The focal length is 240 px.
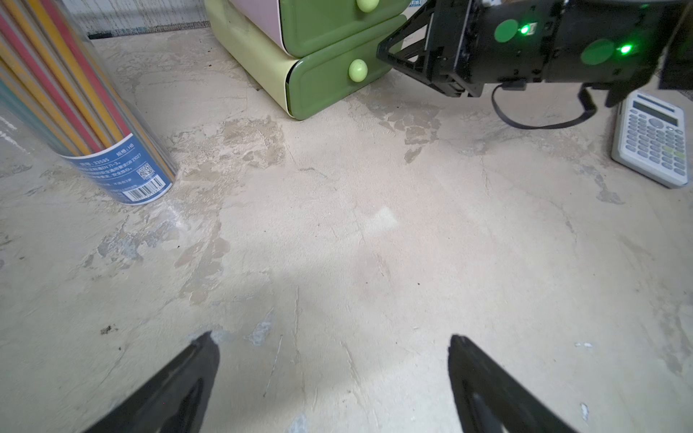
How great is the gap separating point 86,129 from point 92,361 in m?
0.161

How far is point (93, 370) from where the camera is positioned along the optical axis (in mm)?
179

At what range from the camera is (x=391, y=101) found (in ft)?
1.135

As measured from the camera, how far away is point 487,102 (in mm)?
361

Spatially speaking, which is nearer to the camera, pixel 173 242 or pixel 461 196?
pixel 173 242

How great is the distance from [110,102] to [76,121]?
1.01 inches

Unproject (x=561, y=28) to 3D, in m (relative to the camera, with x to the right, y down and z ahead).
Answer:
(0.159, -0.120, 0.170)

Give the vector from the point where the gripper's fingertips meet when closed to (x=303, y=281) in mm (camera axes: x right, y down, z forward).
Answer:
(-30, 10, 125)

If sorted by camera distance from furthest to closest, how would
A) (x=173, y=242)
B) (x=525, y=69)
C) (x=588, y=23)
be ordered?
(x=173, y=242), (x=525, y=69), (x=588, y=23)

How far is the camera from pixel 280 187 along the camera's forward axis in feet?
0.872

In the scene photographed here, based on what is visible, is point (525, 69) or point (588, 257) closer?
point (525, 69)

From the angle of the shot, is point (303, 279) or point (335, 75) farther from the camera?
point (335, 75)

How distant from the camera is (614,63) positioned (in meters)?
0.161

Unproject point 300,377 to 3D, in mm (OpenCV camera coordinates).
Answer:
(-27, 120, 185)

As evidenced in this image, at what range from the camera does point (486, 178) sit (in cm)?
29.2

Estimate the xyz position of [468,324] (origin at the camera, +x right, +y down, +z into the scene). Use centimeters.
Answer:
(11.7, 9.4, 21.3)

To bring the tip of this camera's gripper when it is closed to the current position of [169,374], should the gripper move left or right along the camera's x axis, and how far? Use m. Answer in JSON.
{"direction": "left", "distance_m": 0.050}

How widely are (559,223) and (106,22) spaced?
683 mm

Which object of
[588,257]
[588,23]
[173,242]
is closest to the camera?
[588,23]

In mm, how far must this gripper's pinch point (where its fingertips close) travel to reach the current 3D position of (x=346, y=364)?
116

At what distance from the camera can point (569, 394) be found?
0.193 meters

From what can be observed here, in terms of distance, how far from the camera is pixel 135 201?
0.238 metres

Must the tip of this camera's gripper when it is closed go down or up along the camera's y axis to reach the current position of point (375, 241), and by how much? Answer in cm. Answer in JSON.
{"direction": "up", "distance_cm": 2.1}

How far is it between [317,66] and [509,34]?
0.568 ft

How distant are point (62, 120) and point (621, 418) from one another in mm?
456

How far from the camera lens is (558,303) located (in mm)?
226

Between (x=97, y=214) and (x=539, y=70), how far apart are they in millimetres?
408
